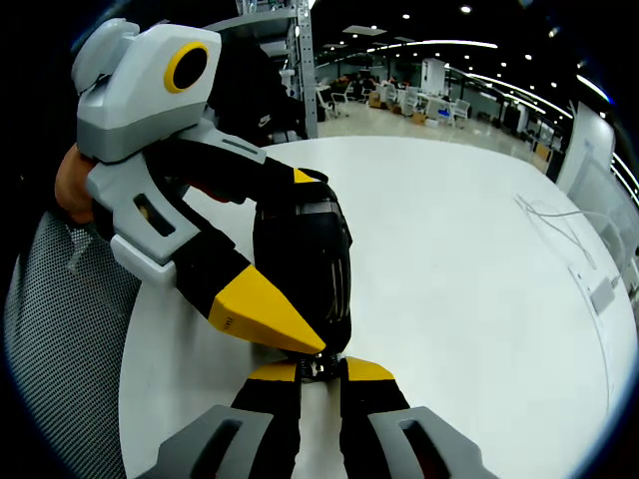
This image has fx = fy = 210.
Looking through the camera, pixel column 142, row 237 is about 6.1 centimeters away.
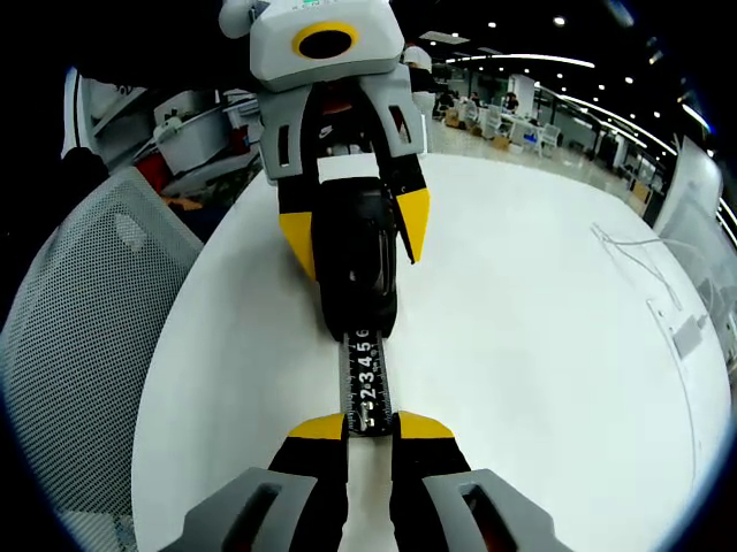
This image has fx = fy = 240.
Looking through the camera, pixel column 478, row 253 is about 21.6 centimeters away.
